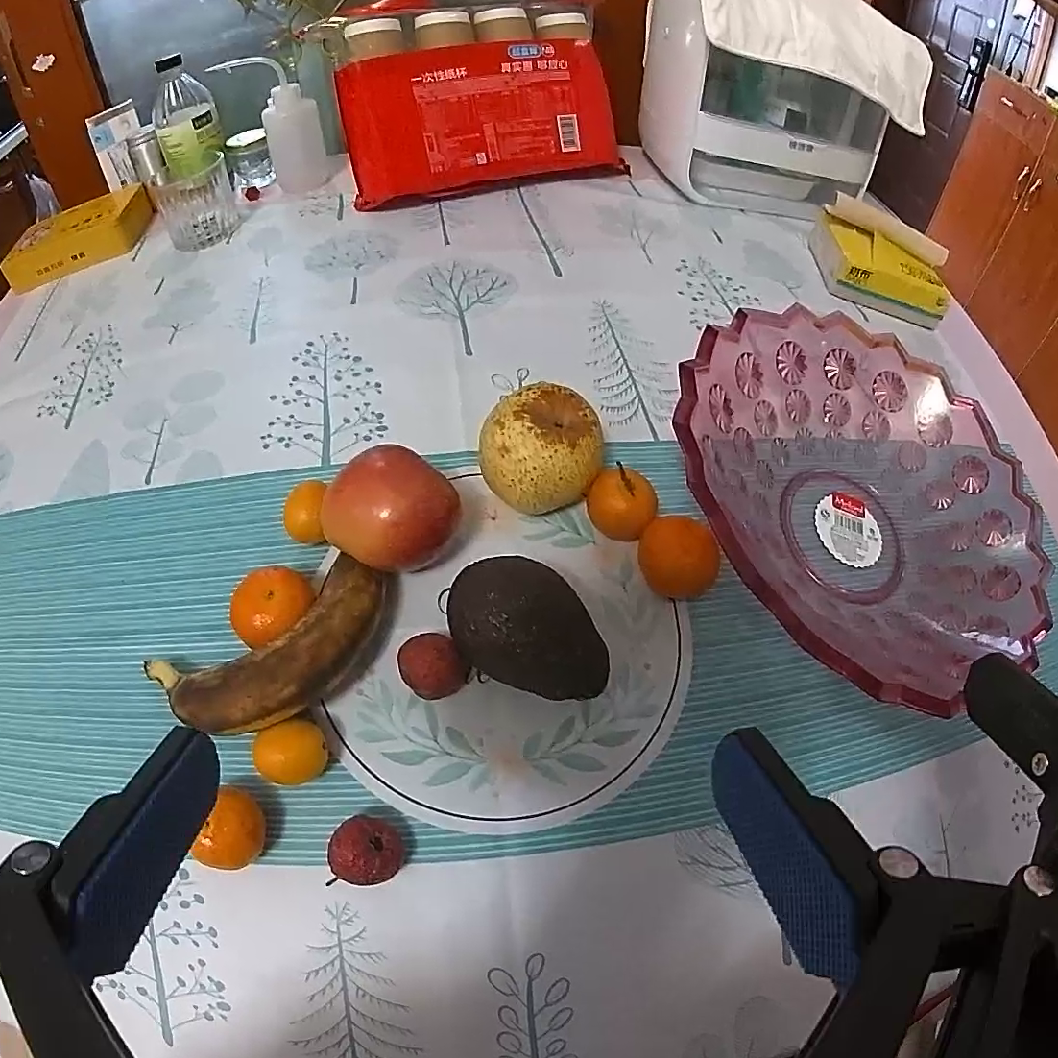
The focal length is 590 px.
Would the red apple seen at x=390, y=511 go between two walls 14 cm apart? yes
The red package seen at x=459, y=116 — depth? No need to be exact. 44 cm
Which lies at a shorter distance from the camera: the pink scalloped bowl or the red apple seen at x=390, y=511? the red apple
